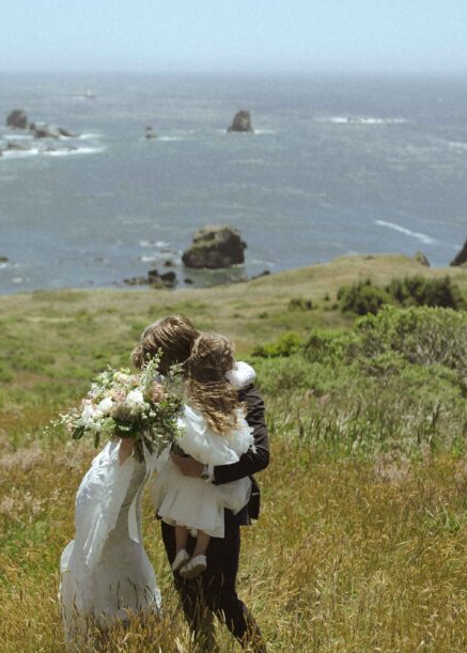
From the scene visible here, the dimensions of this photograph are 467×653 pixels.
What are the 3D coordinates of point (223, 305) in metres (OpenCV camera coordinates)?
(-0.56, -1.19, 46.84)

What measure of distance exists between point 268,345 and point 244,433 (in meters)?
19.6

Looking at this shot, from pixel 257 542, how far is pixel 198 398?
1.95m

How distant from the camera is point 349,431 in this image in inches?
340

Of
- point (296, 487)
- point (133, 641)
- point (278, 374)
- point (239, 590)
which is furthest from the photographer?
point (278, 374)

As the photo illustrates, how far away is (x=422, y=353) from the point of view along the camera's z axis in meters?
14.4

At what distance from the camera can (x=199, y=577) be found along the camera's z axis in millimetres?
4158

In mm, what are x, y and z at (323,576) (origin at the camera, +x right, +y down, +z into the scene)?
(505, 1415, 4763)

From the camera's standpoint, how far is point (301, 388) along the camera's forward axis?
38.7 ft

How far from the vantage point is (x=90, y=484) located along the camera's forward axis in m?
4.15

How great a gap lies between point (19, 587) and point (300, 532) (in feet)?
6.30

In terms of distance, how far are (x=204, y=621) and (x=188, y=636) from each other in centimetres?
41

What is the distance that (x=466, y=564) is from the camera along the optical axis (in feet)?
16.4

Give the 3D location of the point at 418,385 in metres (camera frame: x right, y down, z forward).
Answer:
(2.61, 0.84, 12.07)

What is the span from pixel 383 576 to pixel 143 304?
149 ft

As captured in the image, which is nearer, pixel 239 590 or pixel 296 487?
pixel 239 590

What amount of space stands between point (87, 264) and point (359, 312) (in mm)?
33631

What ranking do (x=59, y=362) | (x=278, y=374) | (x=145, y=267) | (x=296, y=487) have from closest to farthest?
(x=296, y=487) < (x=278, y=374) < (x=59, y=362) < (x=145, y=267)

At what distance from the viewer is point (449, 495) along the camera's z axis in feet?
21.5

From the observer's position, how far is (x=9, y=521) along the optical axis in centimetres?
636

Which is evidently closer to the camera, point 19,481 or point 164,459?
point 164,459

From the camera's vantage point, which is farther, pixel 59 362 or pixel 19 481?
pixel 59 362

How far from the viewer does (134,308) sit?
48.2 metres
